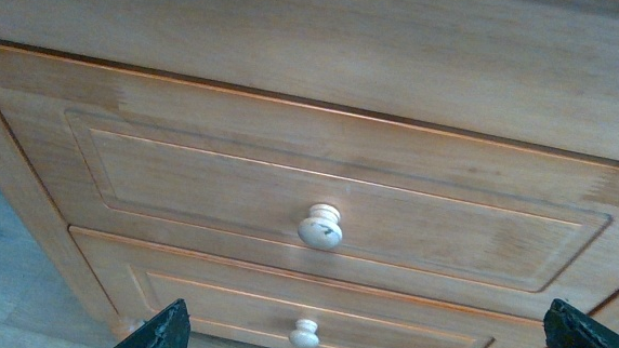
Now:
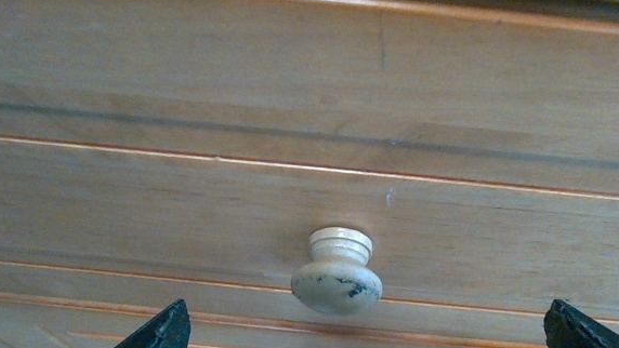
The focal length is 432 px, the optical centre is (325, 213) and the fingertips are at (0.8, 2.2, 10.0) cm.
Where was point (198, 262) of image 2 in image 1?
[247, 221]
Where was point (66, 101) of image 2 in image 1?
[214, 133]
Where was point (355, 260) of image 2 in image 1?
[330, 219]
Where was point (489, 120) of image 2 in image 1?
[386, 157]
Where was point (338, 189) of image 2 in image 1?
[324, 183]
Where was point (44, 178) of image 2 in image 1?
[187, 166]
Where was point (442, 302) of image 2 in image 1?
[380, 260]
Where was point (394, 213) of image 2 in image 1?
[350, 198]
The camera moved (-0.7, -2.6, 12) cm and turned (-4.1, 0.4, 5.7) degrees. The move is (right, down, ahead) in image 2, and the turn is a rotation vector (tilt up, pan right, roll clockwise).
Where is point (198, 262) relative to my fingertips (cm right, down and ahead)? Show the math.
In image 1: (247, 221)
Lens distortion: small
Corrected for the turn = (247, 221) rotated by (4.1, -0.4, -5.7) degrees = (243, 198)
Disparity in y = 198 - 262 = -64 px
Pixels from centre = 198 - 213 = -15 px
Depth = (focal length × move down - pixels from centre × move ahead) / disparity = (432 × (-2.6) - (-15) × 12) / (-64) = (-1123.2 - (-180)) / (-64) = -943.2 / (-64) = 14.7 cm
Right of the camera = (x - centre x) × depth / focal length = (198 - 325) × 14.7 / 432 = -4.3 cm
Down from the camera = (y - centre y) × depth / focal length = (262 - 213) × 14.7 / 432 = 1.7 cm
From the fingertips = (right, down, depth) - fingertips = (-4.3, 1.7, 14.7) - (0.8, 2.2, 10.0) = (-5.1, -0.5, 4.7) cm
Is that point where the fingertips would close? no
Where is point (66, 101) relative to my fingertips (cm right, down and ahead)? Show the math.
In image 1: (214, 133)
Lens distortion: small
Corrected for the turn = (214, 133) rotated by (4.1, -0.4, -5.7) degrees = (200, 112)
Disparity in x = 200 - 66 = 134 px
Pixels from centre = 200 - 325 = -125 px
Depth = (focal length × move right - pixels from centre × move ahead) / disparity = (432 × (-0.7) - (-125) × 12) / 134 = (-302.4 - (-1500)) / 134 = 1197.6 / 134 = 8.9 cm
Right of the camera = (x - centre x) × depth / focal length = (66 - 325) × 8.9 / 432 = -5.3 cm
Down from the camera = (y - centre y) × depth / focal length = (101 - 213) × 8.9 / 432 = -2.3 cm
From the fingertips = (right, down, depth) - fingertips = (-5.3, -2.3, 8.9) - (0.8, 2.2, 10.0) = (-6.1, -4.5, -1.1) cm
Is that point where the fingertips would close? no
